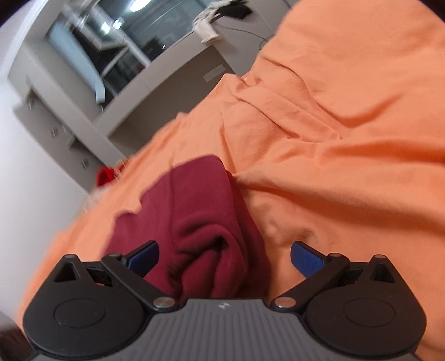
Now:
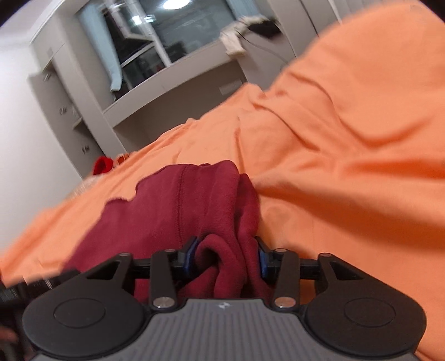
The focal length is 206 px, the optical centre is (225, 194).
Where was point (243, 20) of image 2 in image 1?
[212, 5]
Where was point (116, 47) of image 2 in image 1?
[92, 59]
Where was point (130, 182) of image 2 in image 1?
[134, 192]
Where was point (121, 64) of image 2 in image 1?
[100, 74]
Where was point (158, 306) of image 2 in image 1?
on the gripper
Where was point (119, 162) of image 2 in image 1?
[120, 170]
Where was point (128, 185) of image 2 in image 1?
[132, 196]
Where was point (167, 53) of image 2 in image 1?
[144, 53]
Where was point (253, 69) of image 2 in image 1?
[232, 52]
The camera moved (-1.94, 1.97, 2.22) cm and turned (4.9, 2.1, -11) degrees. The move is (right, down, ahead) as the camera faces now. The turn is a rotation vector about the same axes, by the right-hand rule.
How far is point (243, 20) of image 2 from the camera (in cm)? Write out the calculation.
In image 1: (212, 5)
Lens distortion: too large to triangulate
Depth by eye ≈ 136.6 cm
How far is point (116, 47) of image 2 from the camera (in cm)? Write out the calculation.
In image 1: (92, 59)
Lens distortion: too large to triangulate
Depth by eye ≈ 180.7 cm
